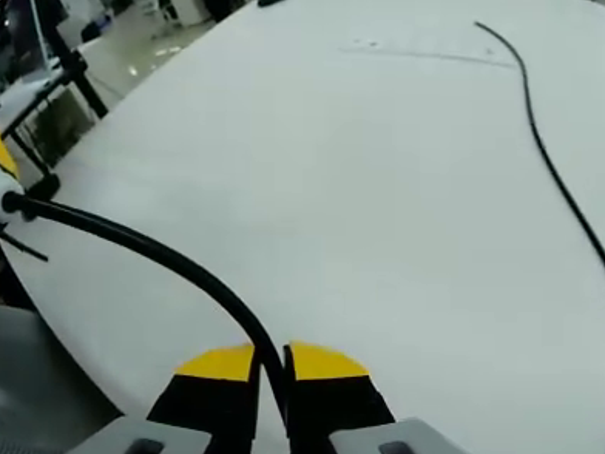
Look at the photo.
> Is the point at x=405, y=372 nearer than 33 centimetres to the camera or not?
yes
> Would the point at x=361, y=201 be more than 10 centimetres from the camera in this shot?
yes
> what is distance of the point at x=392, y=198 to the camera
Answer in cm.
29.5 centimetres
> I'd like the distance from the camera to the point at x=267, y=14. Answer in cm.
75.3 centimetres
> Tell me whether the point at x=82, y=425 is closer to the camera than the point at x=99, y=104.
yes
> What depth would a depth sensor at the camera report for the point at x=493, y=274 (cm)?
22.7 centimetres
